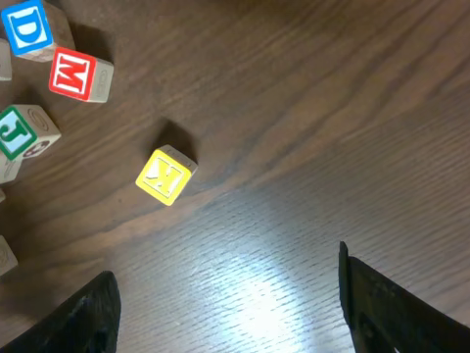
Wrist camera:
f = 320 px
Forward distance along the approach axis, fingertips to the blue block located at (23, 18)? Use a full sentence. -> The blue block located at (23, 18) lies ahead of the gripper tips, along the gripper axis, by 16.2 centimeters.
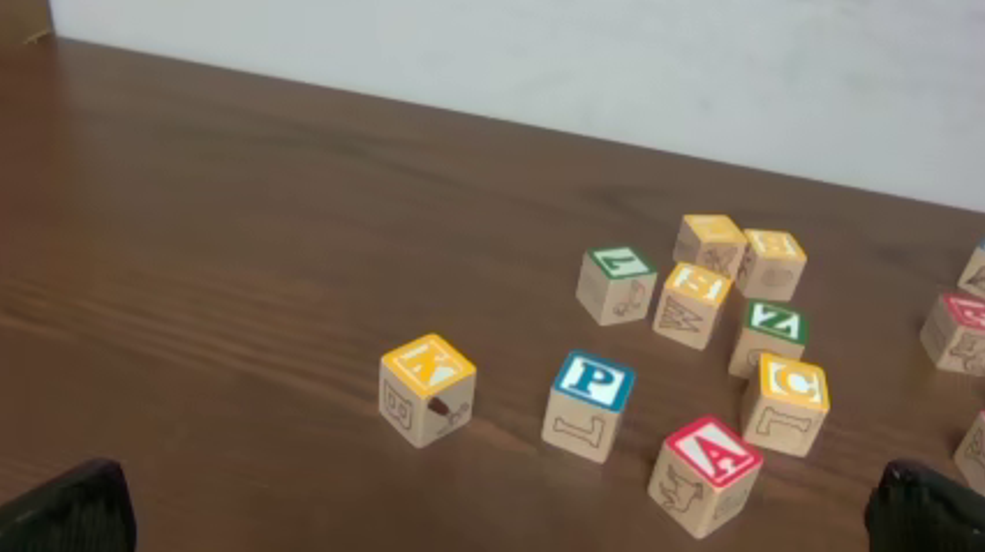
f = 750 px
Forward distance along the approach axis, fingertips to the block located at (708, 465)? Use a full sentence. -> The block located at (708, 465) lies ahead of the gripper tips, along the gripper axis, by 15.0 centimeters.
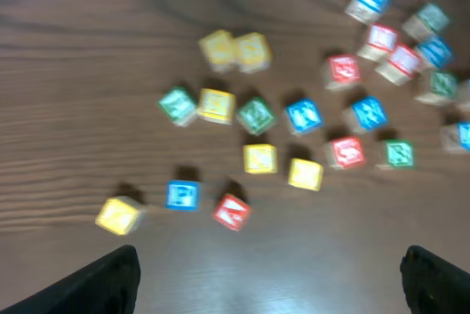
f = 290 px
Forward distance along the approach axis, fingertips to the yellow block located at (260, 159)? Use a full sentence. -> The yellow block located at (260, 159) lies ahead of the gripper tips, along the gripper axis, by 21.9 centimeters.
